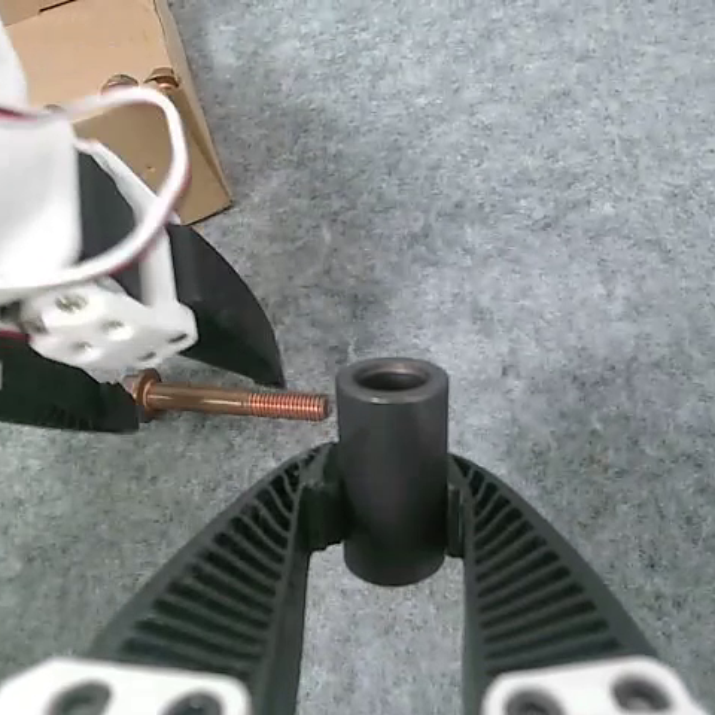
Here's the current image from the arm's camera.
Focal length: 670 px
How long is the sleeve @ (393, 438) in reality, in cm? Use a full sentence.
The actual length of the sleeve @ (393, 438) is close to 4.3 centimeters.
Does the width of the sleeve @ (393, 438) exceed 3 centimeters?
no
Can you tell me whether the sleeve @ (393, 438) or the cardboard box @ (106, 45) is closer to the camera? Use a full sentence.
Measured from the camera, the closer of the sleeve @ (393, 438) and the cardboard box @ (106, 45) is the sleeve.
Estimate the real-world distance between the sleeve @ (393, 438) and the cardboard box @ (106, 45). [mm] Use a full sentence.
A string stretched from the sleeve @ (393, 438) to the cardboard box @ (106, 45) would measure 337 millimeters.
